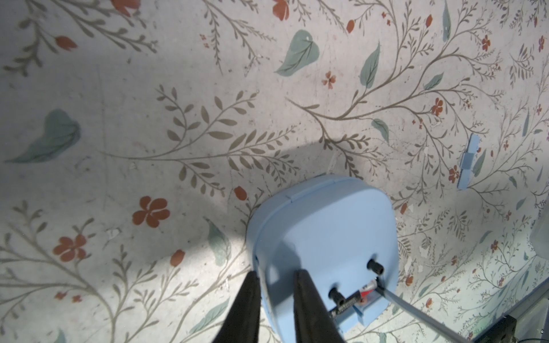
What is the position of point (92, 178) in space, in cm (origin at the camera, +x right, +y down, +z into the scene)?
(-8.3, 0.3, 8.8)

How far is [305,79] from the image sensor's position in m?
0.123

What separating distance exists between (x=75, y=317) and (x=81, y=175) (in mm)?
65

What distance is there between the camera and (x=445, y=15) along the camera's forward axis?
0.535 ft

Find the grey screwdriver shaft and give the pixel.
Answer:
(416, 311)

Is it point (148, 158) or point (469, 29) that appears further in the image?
point (469, 29)

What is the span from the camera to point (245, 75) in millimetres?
108

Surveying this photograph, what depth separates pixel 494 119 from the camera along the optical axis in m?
0.217

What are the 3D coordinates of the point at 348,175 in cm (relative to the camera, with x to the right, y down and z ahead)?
(5.7, 0.3, 14.7)

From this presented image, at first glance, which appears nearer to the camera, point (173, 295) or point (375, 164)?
point (173, 295)

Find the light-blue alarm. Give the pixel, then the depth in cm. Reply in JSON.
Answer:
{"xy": [326, 231], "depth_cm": 9.8}

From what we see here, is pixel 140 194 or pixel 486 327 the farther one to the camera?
pixel 486 327

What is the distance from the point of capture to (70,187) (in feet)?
0.281

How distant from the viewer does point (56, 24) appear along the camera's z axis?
7.7cm

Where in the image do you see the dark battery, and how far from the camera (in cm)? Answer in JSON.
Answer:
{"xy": [352, 300], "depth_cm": 11.2}

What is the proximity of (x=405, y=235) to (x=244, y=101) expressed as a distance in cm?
18.8

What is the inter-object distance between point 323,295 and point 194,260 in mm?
74

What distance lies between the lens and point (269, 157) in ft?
0.395

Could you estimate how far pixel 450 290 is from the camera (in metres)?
0.235

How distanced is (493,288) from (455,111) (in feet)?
0.913
